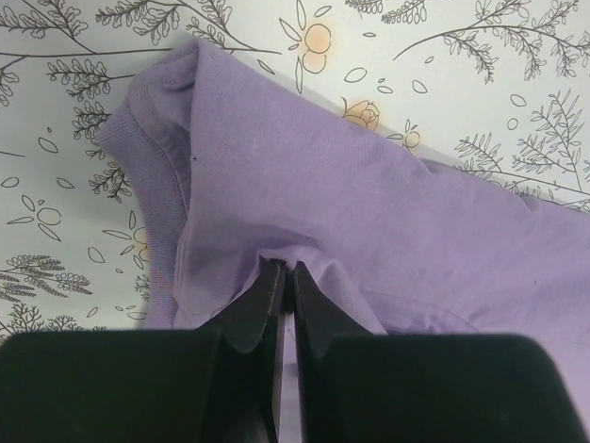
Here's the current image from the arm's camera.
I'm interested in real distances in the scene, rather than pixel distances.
dist the point at (61,73) to the point at (423,227)? Roughly is fine.
Answer: About 17 cm apart.
Is distance camera to the point at (61,73) smaller than 23 cm?
Answer: Yes.
Estimate how far the point at (478,276) lies from the point at (481,197) in the physical scene. Roughly is fine.
Answer: Close to 6 cm.
